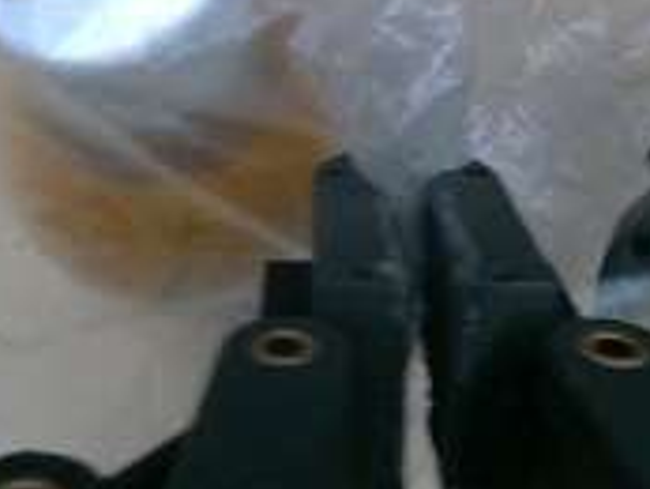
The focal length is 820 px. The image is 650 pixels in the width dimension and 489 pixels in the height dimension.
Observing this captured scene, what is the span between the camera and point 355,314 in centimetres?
7.7

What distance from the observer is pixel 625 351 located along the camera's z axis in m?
0.07

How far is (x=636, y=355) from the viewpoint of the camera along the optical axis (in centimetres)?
7.1

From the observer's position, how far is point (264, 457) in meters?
0.06

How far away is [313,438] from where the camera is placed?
0.06 m

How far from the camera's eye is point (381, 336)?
77 millimetres

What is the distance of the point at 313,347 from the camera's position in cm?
7.1
